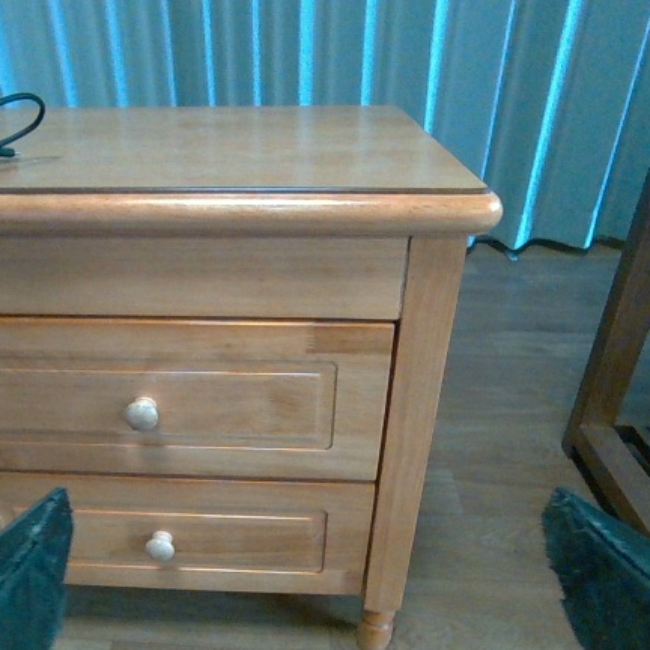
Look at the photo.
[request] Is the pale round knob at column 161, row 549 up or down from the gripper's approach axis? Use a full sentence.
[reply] In gripper coordinates, the vertical direction toward the pale round knob at column 161, row 549 is down.
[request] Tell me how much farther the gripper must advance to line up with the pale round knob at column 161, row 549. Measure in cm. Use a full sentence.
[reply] The axial distance from the jaws to the pale round knob at column 161, row 549 is 29.4 cm.
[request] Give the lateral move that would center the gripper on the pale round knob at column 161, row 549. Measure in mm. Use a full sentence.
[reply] The side offset from the fingertips to the pale round knob at column 161, row 549 works out to 83 mm to the left.
